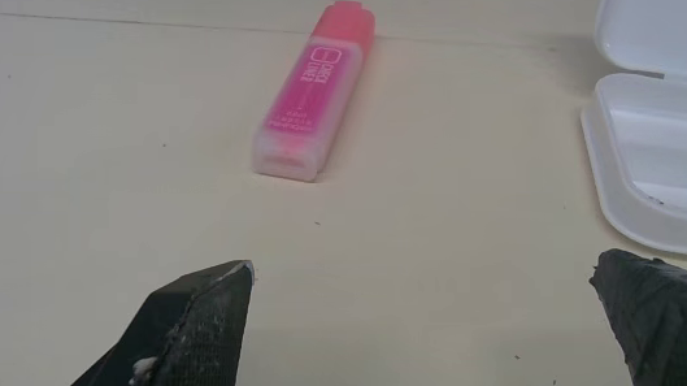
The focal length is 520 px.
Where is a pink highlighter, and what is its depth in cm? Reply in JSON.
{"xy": [292, 139], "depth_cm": 17.5}
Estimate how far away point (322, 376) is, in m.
0.120
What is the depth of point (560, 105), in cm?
22.8
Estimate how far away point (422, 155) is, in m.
0.197
